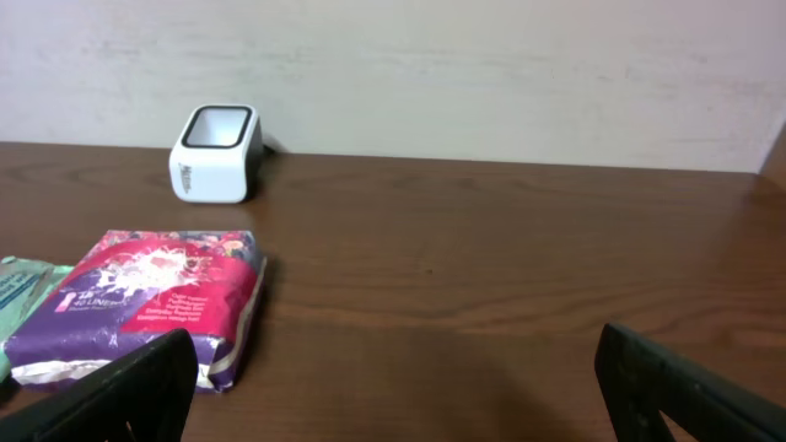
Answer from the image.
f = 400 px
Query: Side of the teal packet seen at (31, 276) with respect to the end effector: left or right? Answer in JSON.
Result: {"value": "left"}
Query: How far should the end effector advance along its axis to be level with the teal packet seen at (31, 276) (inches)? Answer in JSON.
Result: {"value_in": 7.4}
